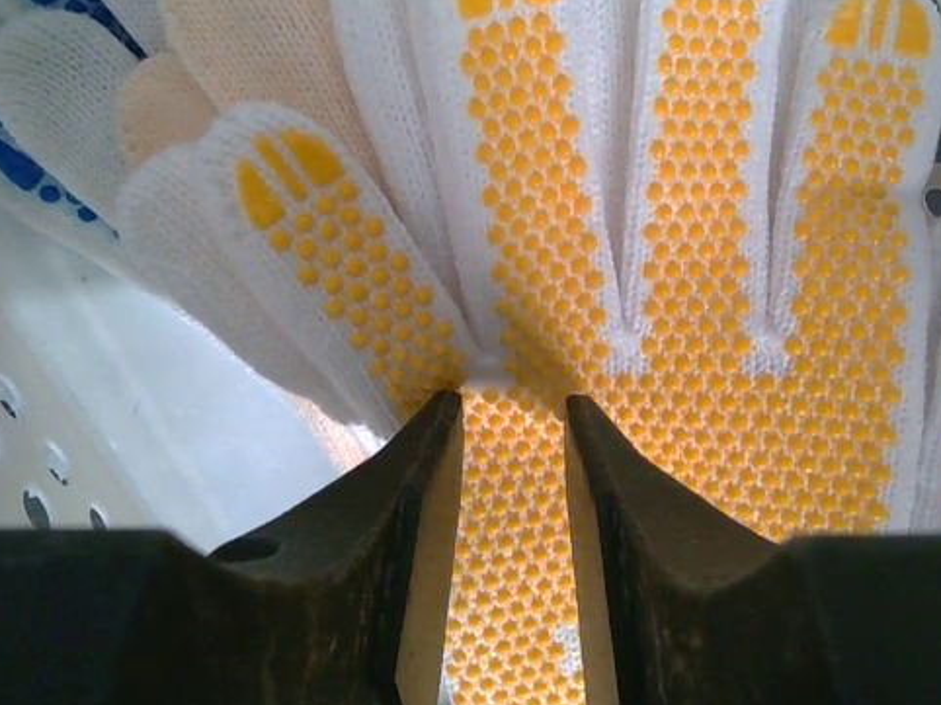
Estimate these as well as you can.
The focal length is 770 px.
Is the separation between the yellow-dotted glove near column 736, row 307 and the tool tip below 6 centimetres? Return JSON. -> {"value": true}
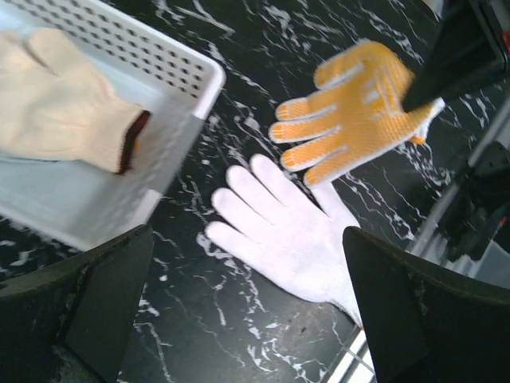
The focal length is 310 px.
Is the separation between the white glove near column 62, row 112 and the tool tip below 10 centimetres? Return JSON. -> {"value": false}
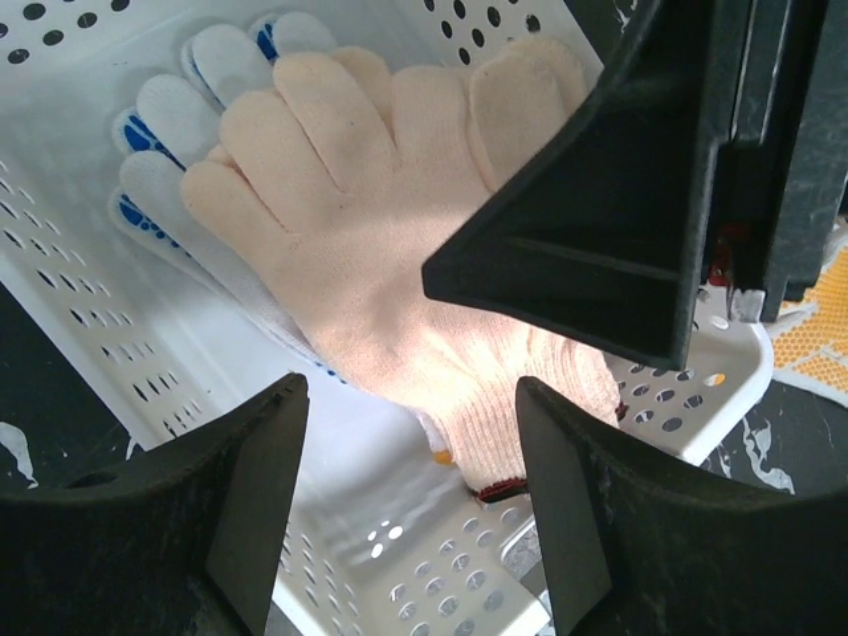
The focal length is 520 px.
Is the separation between the basket near column 390, row 553 and the tool tip below 9 centimetres? Return JSON. -> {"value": false}
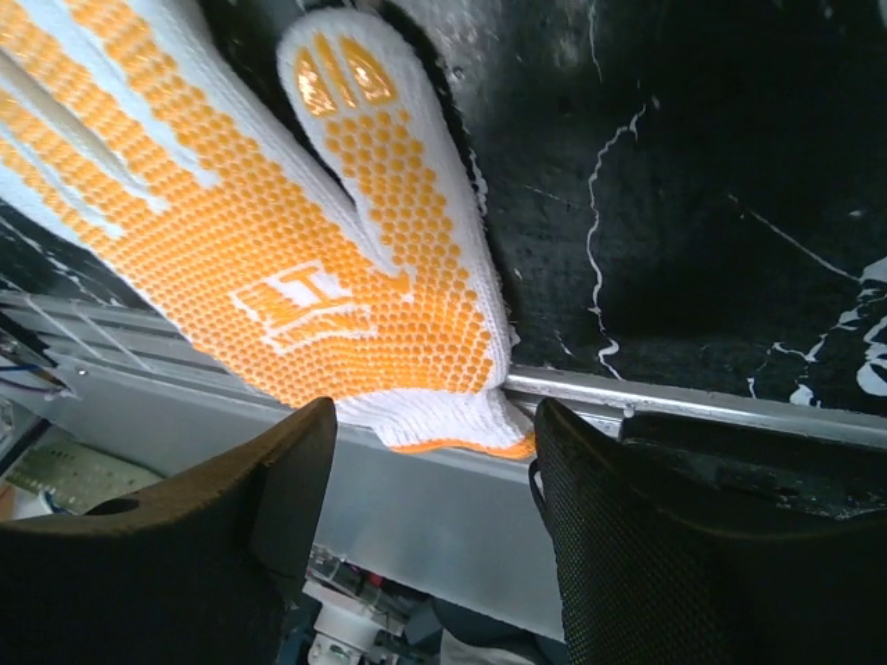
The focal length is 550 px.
Is the separation between the glove near column 358, row 298 and the tool tip below 3.4 centimetres? Return JSON. -> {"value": false}
